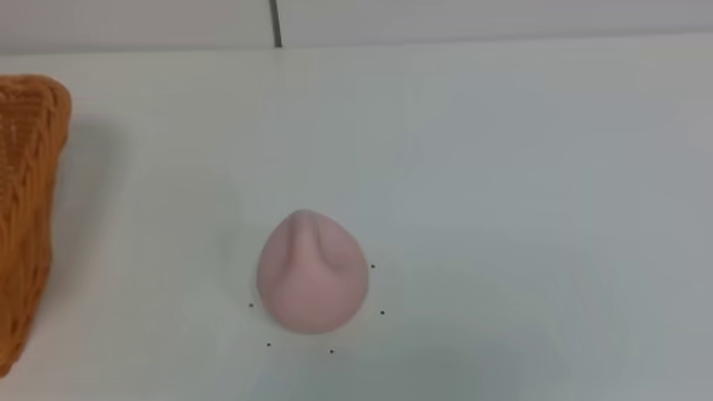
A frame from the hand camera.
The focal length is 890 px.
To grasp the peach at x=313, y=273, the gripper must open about 2.5 inches.
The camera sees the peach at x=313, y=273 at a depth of 19.0 inches.
